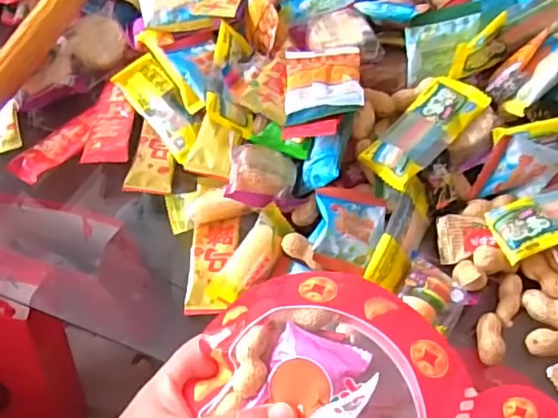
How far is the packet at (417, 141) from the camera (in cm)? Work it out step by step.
Edges: (376, 176), (469, 84)
Physical span ~ 8.5 cm
Span in the image = sqrt((469 - 376)**2 + (176 - 84)**2) = 131 px
Focal length ~ 570 px
Depth = focal length * physical span / span in the image = 570 * 8.5 / 131 = 37.0 cm
